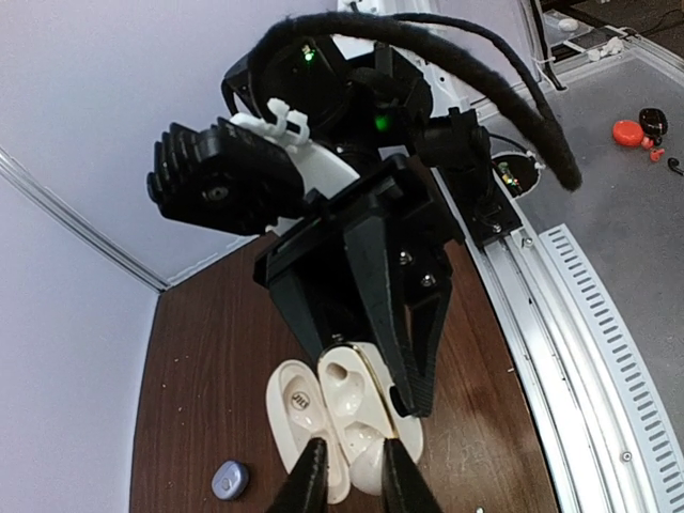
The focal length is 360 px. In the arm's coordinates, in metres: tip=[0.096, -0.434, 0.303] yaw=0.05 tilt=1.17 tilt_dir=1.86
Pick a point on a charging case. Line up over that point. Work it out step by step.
Charging case: at (345, 408)
Going straight down, the gripper lands at: (378, 460)
Error right in the image: about -0.012 m
Error up in the image: about 0.019 m
Image right, in the arm's axes = (cos(yaw), sin(yaw)) = (cos(0.05), sin(0.05)) = (0.999, 0.050)
Image up, in the arm's axes = (-sin(yaw), cos(yaw)) = (-0.050, 0.999)
Move = error right * image right + error up * image up = -0.012 * (0.999, 0.050) + 0.019 * (-0.050, 0.999) = (-0.013, 0.018) m
New position = tip + move = (0.096, -0.434) + (-0.013, 0.018) = (0.083, -0.416) m
Distance to move = sqrt((-0.013)^2 + 0.018^2) = 0.022 m
Already lined up (within 0.02 m)? 0.022 >= 0.02, so no
